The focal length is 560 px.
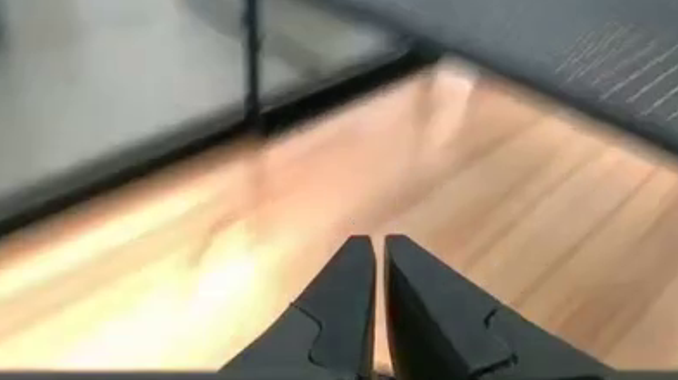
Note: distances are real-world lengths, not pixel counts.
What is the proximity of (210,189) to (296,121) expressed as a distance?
0.100m

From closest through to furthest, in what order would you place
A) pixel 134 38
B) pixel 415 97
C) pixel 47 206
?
pixel 47 206 → pixel 415 97 → pixel 134 38

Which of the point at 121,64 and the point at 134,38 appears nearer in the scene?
the point at 121,64

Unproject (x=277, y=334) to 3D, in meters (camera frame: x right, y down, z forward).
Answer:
(-0.007, 0.017, 0.068)

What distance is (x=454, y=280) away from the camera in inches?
3.26

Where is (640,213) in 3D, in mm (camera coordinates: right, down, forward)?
(202, 15, 377)

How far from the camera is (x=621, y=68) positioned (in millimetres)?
234

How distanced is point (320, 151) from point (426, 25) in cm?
16.7

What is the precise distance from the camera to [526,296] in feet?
1.030

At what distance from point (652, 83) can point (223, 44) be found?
2.483 metres

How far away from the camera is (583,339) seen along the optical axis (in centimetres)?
29.4

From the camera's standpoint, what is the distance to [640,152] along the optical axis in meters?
0.433

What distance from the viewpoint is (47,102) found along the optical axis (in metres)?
2.043

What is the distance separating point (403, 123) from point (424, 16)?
0.593ft

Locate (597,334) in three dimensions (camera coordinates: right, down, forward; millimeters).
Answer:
(135, 75, 296)

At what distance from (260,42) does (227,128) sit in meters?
0.071

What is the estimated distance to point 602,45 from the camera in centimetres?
25.3

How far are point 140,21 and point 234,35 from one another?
482 mm

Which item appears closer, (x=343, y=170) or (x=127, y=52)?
(x=343, y=170)

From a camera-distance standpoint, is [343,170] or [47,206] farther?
[343,170]

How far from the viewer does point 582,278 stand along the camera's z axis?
1.072 ft

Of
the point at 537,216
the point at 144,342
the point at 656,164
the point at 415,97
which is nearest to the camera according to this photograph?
the point at 144,342

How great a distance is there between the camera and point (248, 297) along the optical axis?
30.4 cm
